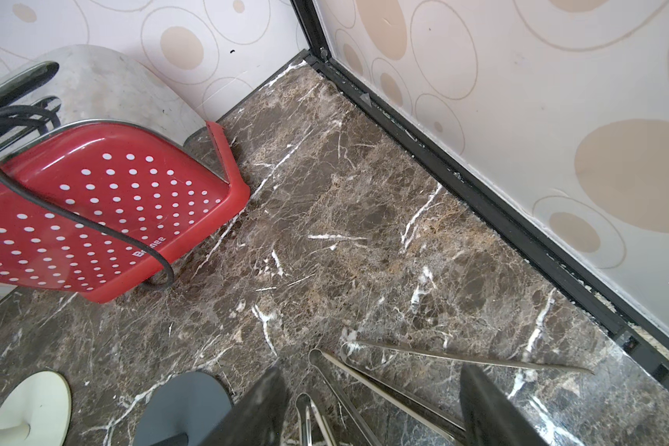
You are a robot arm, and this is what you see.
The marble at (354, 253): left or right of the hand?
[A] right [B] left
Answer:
[B]
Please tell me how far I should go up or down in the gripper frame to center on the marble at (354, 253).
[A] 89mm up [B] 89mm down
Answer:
[B]
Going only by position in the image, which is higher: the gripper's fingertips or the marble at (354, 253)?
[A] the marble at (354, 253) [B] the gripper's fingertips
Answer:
[A]
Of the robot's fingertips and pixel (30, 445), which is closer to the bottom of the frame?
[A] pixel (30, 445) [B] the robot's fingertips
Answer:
[A]
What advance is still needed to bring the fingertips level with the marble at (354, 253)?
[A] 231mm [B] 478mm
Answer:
[A]
